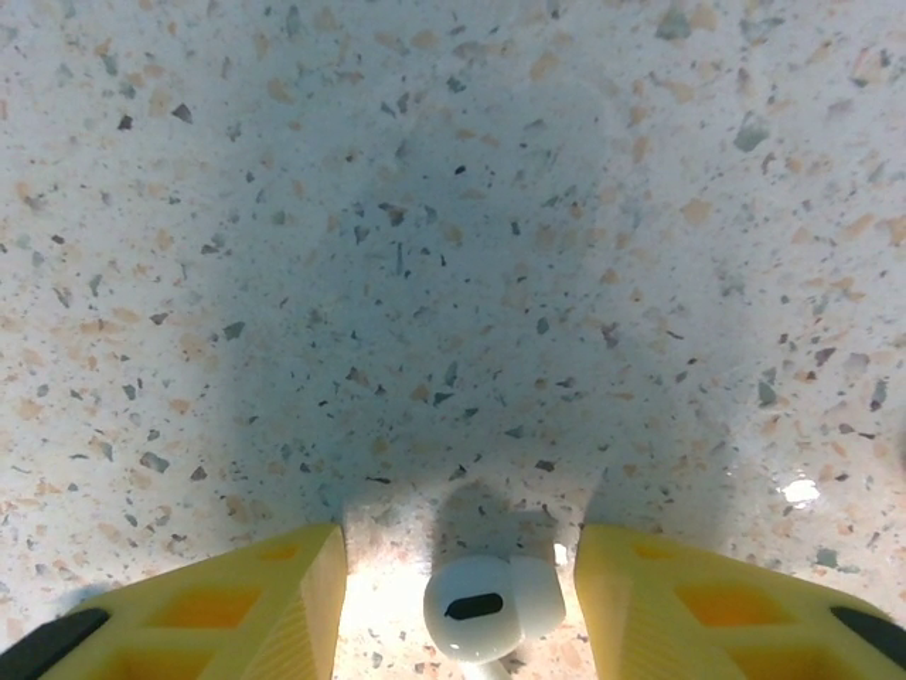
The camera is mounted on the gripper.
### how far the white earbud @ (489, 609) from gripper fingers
It's 1.3 cm.

